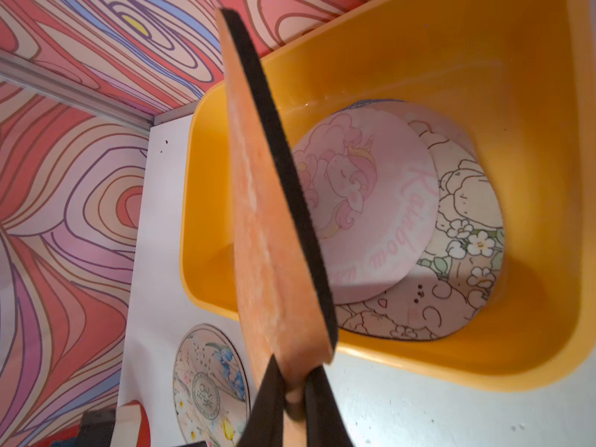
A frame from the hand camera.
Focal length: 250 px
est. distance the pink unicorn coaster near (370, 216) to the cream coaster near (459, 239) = 0.070 m.
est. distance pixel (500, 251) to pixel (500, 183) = 0.051 m.
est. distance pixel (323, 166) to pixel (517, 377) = 0.206 m.
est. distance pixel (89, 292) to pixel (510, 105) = 0.736 m.
